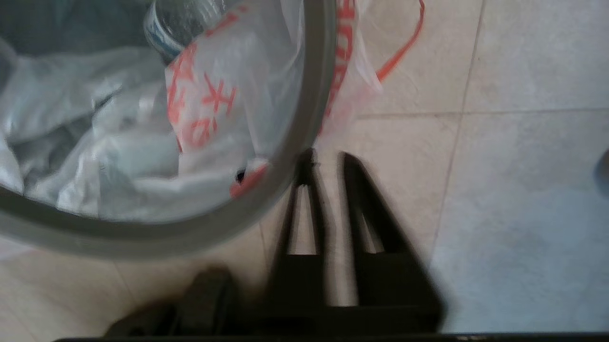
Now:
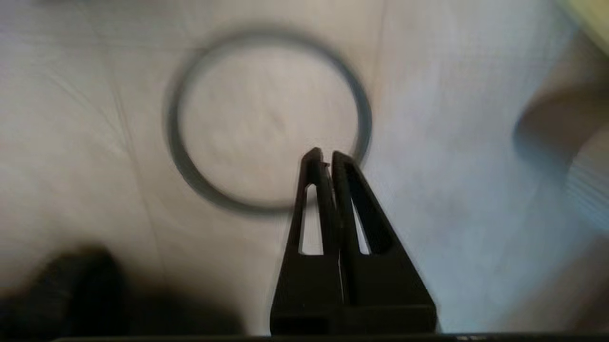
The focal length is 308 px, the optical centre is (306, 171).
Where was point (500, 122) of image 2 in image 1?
[582, 164]
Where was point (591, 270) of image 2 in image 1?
out of view
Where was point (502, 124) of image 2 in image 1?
[584, 166]
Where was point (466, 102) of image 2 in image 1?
[546, 149]
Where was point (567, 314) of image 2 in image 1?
out of view
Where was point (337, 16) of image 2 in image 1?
[428, 89]
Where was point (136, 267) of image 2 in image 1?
[249, 285]
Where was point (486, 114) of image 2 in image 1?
[567, 158]
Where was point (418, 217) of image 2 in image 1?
[499, 247]
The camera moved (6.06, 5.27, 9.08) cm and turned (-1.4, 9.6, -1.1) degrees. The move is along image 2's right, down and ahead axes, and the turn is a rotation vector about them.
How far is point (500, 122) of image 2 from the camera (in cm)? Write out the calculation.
Same point in image 1: (582, 164)
Lens distortion: small
Corrected for the turn = (582, 164) rotated by (1.4, -9.6, 1.1) degrees = (501, 162)
Disparity in y = 162 - 122 = 40 px
Pixels from centre = 162 - 171 = -9 px
Depth = (focal length * move down - pixels from centre * move ahead) / disparity = (308 * 5.27 - (-9) * 9.08) / 40 = (1623.16 - (-81.72)) / 40 = 1704.88 / 40 = 42.6 cm
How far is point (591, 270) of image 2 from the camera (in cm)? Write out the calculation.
Same point in image 1: out of view, so can't triangulate
Depth ≈ 60.8 cm
